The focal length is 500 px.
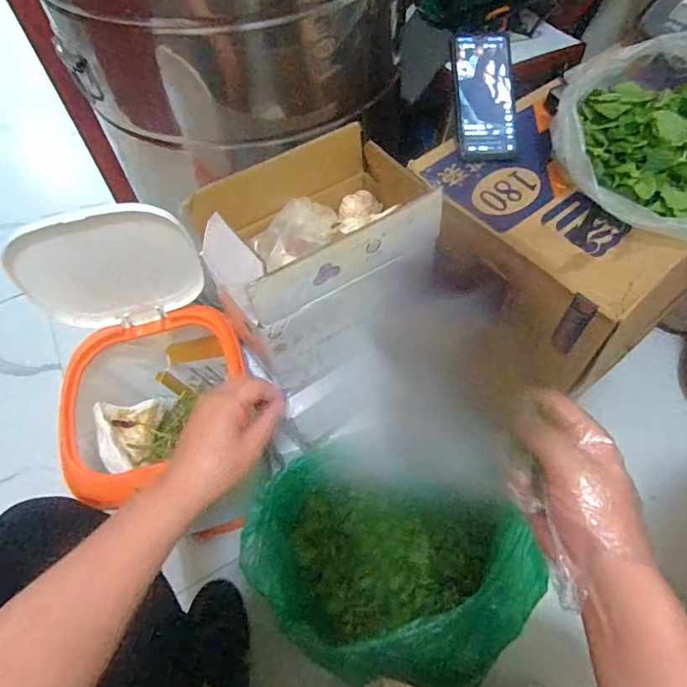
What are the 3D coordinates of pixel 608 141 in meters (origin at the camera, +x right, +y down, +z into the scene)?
(0.305, -0.234, 0.546)

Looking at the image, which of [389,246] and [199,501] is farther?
[389,246]

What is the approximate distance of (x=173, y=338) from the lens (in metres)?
0.767

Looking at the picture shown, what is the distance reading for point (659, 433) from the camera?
1.047m

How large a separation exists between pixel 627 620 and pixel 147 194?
0.750m

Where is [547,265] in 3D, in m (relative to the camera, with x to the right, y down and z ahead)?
(0.221, -0.086, 0.528)

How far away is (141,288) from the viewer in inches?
26.38

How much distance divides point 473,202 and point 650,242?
7.66 inches

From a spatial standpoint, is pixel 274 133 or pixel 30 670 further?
pixel 274 133

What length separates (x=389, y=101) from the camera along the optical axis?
72.5 cm

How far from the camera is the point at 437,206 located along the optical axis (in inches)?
21.90

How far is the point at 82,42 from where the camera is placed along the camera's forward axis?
0.548m

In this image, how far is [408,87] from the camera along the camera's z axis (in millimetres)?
887

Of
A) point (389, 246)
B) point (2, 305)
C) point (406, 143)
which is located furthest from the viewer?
point (2, 305)

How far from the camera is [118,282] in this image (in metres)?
0.646

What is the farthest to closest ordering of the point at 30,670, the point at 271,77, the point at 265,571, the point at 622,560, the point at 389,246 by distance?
the point at 265,571 > the point at 271,77 > the point at 389,246 > the point at 30,670 > the point at 622,560

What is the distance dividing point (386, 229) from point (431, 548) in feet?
1.699

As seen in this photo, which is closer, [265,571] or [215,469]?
[215,469]

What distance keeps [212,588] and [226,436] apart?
542mm

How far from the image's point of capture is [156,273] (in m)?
0.661

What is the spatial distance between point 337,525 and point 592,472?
1.811ft

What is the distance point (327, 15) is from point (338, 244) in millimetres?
310

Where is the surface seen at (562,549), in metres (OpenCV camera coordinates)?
(0.152, 0.140, 0.357)
